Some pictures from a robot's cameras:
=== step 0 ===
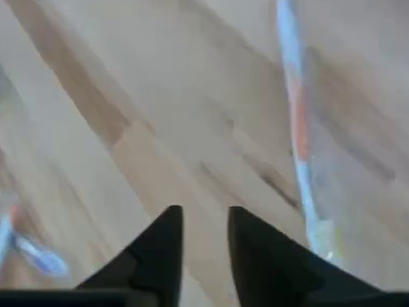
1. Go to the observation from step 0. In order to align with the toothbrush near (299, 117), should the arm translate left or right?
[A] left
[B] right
B
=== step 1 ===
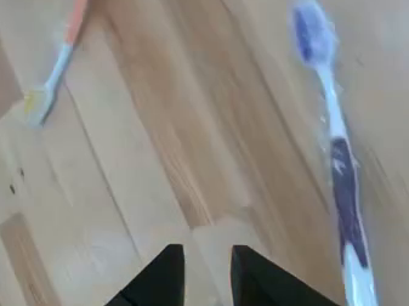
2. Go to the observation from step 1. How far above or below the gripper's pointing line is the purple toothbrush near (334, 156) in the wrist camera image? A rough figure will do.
up: 6 mm
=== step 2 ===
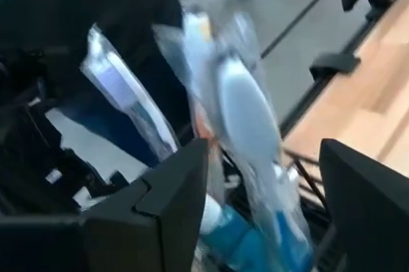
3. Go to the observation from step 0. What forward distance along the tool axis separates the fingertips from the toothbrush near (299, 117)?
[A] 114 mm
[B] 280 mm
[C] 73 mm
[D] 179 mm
A
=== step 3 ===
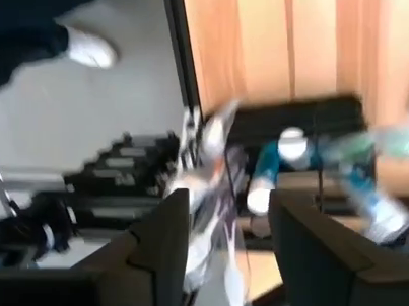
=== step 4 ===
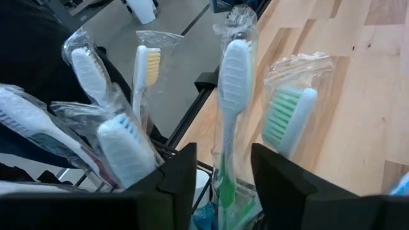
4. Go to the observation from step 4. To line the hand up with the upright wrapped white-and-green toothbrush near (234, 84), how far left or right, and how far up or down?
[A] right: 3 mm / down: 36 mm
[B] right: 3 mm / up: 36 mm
B
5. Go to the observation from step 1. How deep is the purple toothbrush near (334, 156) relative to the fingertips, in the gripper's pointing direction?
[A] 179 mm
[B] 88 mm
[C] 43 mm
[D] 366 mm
B
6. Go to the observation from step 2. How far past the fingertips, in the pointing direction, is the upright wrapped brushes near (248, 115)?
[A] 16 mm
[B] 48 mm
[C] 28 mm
B
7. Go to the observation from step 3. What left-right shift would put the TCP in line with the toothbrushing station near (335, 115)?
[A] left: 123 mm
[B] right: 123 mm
B
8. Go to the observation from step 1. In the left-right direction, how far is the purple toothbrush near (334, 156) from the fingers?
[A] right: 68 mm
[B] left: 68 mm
A
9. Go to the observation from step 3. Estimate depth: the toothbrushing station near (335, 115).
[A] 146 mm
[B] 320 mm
B
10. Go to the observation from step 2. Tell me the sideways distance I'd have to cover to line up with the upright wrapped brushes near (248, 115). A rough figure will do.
left: 3 mm
